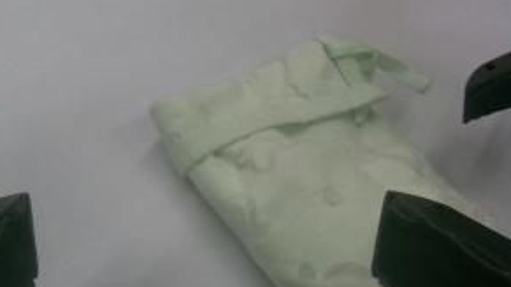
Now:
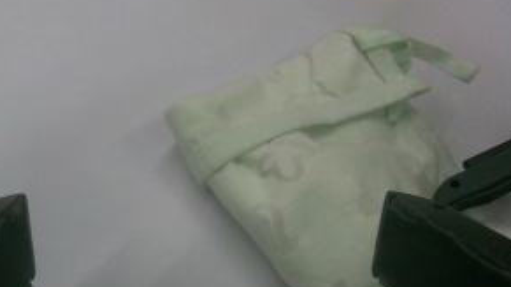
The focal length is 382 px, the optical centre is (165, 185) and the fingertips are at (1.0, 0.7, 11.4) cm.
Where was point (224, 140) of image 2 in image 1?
[205, 135]
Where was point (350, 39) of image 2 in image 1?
[321, 47]
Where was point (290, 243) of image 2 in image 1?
[262, 229]
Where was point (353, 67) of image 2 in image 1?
[324, 72]
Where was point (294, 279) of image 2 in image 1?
[265, 262]
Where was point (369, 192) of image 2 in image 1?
[335, 185]
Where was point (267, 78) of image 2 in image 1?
[246, 80]
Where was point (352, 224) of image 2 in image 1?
[319, 213]
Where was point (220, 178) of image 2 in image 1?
[200, 170]
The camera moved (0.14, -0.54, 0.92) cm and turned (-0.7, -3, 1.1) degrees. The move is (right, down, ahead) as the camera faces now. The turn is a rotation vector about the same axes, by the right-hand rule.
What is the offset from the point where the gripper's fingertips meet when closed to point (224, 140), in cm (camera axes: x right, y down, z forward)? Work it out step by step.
Match in image 1: (205, 135)
Lens distortion: small
Without the rotation = (205, 135) rotated by (0.7, 3, -1.1) degrees = (224, 129)
Shift in y = 129 - 140 = -11 px
Pixels from centre = 129 - 185 = -56 px
Depth = (focal length * move down - pixels from centre * move ahead) / shift = (382 * (-0.54) - (-56) * 0.92) / (-11) = (-206.28 - (-51.52)) / (-11) = -154.76 / (-11) = 14.1 cm
Right of the camera = (x - centre x) * depth / focal length = (224 - 165) * 14.1 / 382 = 2.2 cm
Down from the camera = (y - centre y) * depth / focal length = (140 - 185) * 14.1 / 382 = -1.7 cm
Offset = (right, down, depth) - fingertips = (2.2, -1.7, 14.1) - (1.0, 0.7, 11.4) = (1.2, -2.4, 2.7) cm
Between the fingers? no
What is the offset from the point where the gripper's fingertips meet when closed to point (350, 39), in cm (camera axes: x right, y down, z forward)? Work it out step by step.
Match in image 1: (321, 47)
Lens distortion: small
Without the rotation = (321, 47) rotated by (0.7, 3, -1.1) degrees = (343, 35)
Shift in x = 343 - 350 = -7 px, too small to triangulate
Estimated depth: about 16.3 cm
Right of the camera = (x - centre x) * depth / focal length = (350 - 165) * 16.3 / 382 = 7.9 cm
Down from the camera = (y - centre y) * depth / focal length = (39 - 185) * 16.3 / 382 = -6.2 cm
Offset = (right, down, depth) - fingertips = (7.9, -6.2, 16.3) - (1.0, 0.7, 11.4) = (6.9, -6.9, 4.9) cm
Between the fingers? no
